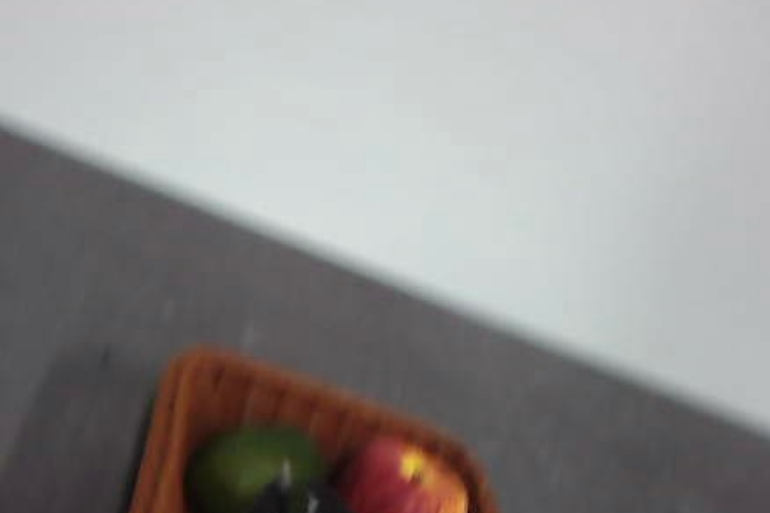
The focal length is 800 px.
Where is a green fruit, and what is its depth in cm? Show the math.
Position in the image: (239, 462)
Endpoints: (185, 486), (322, 462)
Apparent span = √((322 - 185)² + (486 - 462)²) = 139 px
Physical span ≈ 7.2 cm
Depth = focal length · physical span / apparent span = 800 · 7.2 / 139 = 41.4 cm
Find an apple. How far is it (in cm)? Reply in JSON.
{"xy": [408, 498], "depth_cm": 39.8}
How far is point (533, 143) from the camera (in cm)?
72.8
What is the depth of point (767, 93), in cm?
70.6
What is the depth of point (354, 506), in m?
0.404
